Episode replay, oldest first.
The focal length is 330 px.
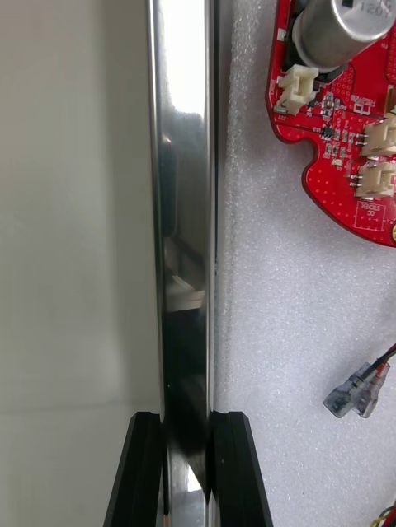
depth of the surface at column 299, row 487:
17 centimeters
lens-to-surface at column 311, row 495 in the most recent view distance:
17 centimeters
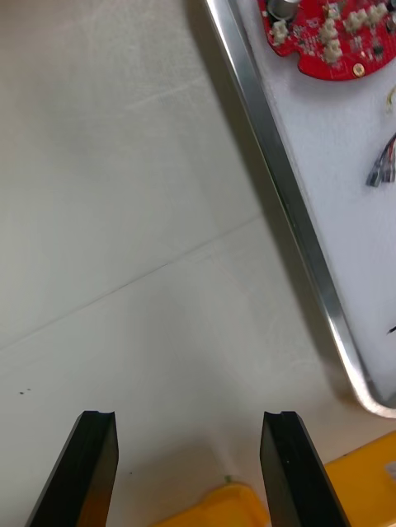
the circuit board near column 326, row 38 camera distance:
18 centimeters
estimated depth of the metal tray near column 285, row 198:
21 centimeters
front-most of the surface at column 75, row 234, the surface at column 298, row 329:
the surface at column 75, row 234
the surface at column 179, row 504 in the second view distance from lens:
27 centimeters
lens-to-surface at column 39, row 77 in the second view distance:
18 centimeters
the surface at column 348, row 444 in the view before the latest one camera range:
17 centimeters
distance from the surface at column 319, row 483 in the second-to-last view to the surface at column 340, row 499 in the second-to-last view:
2 centimeters
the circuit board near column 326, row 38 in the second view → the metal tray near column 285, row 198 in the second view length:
9 centimeters
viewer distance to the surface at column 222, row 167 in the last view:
21 centimeters
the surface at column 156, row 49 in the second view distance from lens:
19 centimeters
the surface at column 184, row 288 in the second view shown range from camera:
22 centimeters
